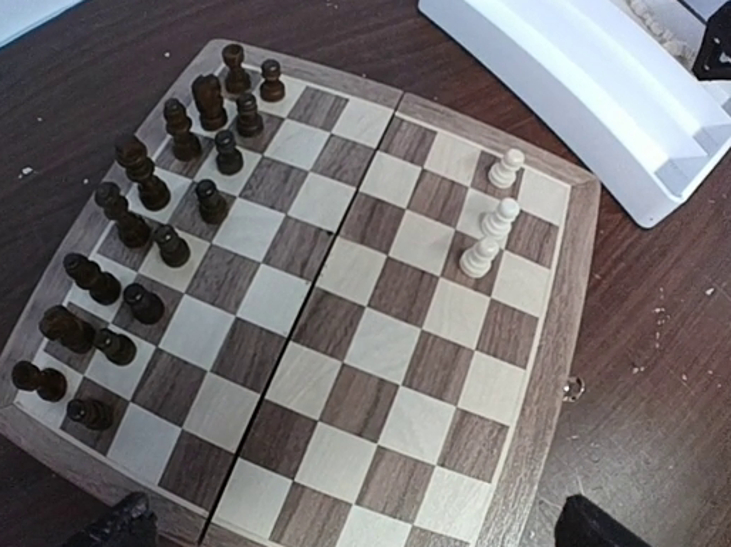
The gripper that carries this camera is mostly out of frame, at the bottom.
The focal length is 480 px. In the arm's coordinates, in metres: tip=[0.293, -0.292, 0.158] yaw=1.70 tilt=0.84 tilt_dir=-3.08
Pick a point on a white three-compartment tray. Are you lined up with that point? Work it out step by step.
White three-compartment tray: pixel (650, 128)
Where the gripper would land if it went straight down: (338, 501)
Error right in the image ≈ 0.252 m
Error up in the image ≈ 0.259 m
Image right, in the arm's axes = (cos(yaw), sin(yaw)) = (cos(1.70), sin(1.70)) = (-0.129, 0.992)
Image up, in the arm's axes = (-sin(yaw), cos(yaw)) = (-0.992, -0.129)
Move = error right × image right + error up × image up = 0.252 × (-0.129, 0.992) + 0.259 × (-0.992, -0.129) = (-0.289, 0.217) m
New position = tip + move = (0.293, -0.292) + (-0.289, 0.217) = (0.004, -0.075) m
Length of the move = √((-0.289)² + 0.217²) = 0.361 m
Lined up (within 0.02 m)? 0.361 ≥ 0.02, so no
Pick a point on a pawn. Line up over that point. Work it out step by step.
Pawn: pixel (272, 88)
Where the gripper would land if it went straight down: (338, 501)
Error right in the image ≈ -0.045 m
Error up in the image ≈ 0.230 m
Image right, in the arm's axes = (cos(yaw), sin(yaw)) = (cos(1.70), sin(1.70)) = (-0.129, 0.992)
Image up, in the arm's axes = (-sin(yaw), cos(yaw)) = (-0.992, -0.129)
Move = error right × image right + error up × image up = -0.045 × (-0.129, 0.992) + 0.230 × (-0.992, -0.129) = (-0.222, -0.074) m
New position = tip + move = (0.293, -0.292) + (-0.222, -0.074) = (0.071, -0.366) m
Length of the move = √((-0.222)² + (-0.074)²) = 0.234 m
Lined up before the move (within 0.02 m)? 0.234 ≥ 0.02, so no
